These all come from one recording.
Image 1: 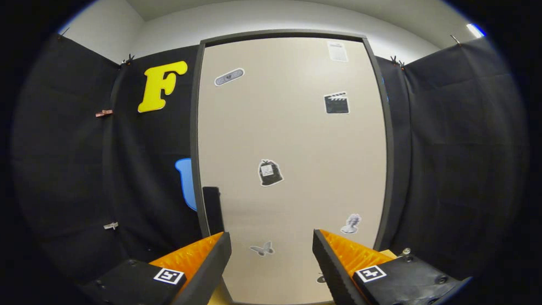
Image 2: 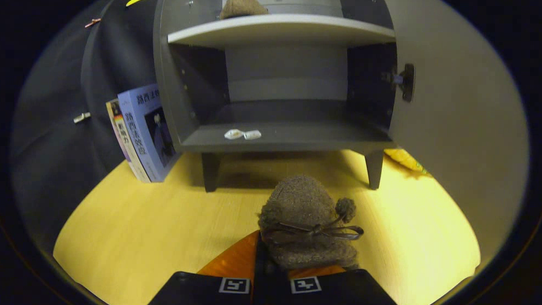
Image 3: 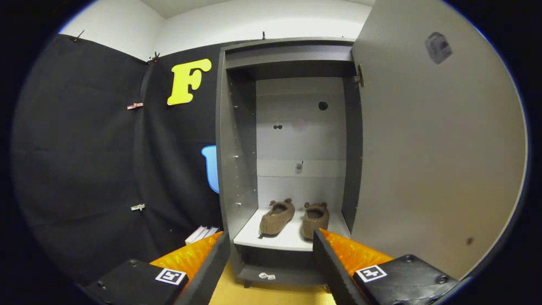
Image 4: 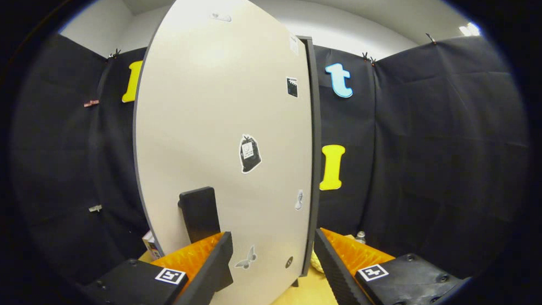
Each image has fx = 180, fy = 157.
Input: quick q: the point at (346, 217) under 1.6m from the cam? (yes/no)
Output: Yes
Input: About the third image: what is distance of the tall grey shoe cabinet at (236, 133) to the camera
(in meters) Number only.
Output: 0.521
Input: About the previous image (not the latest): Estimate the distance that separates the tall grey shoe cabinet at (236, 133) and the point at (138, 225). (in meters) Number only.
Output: 0.979
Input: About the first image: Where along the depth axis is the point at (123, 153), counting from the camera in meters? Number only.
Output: 0.719
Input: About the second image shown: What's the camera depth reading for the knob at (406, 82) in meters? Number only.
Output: 0.171
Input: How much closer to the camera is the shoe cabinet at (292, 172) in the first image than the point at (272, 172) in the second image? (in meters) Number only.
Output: 0.107
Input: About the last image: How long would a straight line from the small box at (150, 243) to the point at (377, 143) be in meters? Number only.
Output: 1.416
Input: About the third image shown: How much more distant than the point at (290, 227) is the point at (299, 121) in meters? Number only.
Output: 0.152
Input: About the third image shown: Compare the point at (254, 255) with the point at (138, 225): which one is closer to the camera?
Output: point at (254, 255)
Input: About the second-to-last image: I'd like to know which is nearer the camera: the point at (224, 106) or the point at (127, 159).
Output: point at (224, 106)
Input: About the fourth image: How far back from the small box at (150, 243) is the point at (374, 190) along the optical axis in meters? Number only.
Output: 0.614
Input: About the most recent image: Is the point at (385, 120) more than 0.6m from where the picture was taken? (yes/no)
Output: Yes
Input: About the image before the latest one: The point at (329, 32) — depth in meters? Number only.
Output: 0.850
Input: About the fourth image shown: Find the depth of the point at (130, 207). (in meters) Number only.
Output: 0.751
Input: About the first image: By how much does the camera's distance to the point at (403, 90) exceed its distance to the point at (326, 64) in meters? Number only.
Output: 0.564
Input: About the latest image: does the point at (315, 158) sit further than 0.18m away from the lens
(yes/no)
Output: Yes
